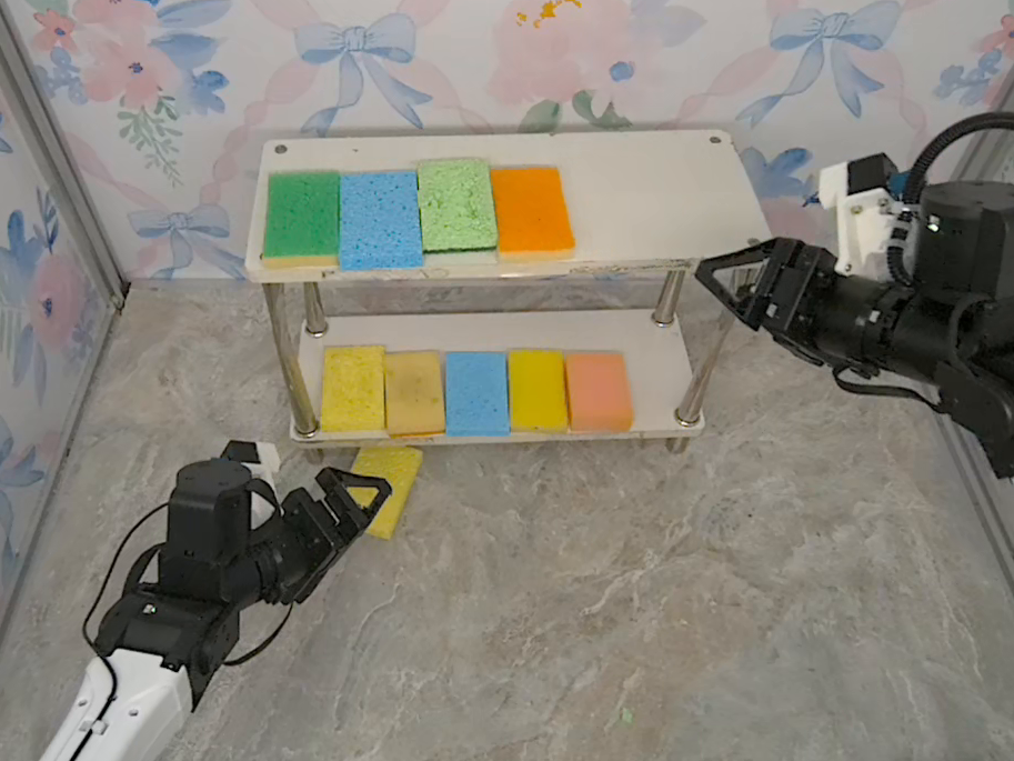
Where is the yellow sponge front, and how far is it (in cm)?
(538, 397), 100.1 cm
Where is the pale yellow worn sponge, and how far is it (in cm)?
(415, 402), 99.2 cm
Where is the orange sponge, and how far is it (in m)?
(533, 220), 0.778 m
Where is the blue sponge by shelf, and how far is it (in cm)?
(381, 219), 78.2 cm
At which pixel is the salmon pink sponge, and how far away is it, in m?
(599, 384), 1.012 m
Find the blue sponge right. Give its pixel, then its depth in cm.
(477, 383), 101.9 cm
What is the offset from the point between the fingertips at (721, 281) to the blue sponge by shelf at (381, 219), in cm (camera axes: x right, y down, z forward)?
-28.4, -7.1, 11.8
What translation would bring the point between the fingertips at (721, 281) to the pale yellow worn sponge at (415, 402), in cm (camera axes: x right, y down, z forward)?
-26.4, 10.9, 32.8
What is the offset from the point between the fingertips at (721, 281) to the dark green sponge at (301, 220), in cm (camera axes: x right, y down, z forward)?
-35.7, -6.8, 10.7
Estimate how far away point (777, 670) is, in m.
0.88
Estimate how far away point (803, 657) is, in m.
0.89
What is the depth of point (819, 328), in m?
0.57
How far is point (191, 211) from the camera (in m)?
1.17
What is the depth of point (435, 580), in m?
0.94
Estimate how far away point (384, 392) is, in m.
1.00
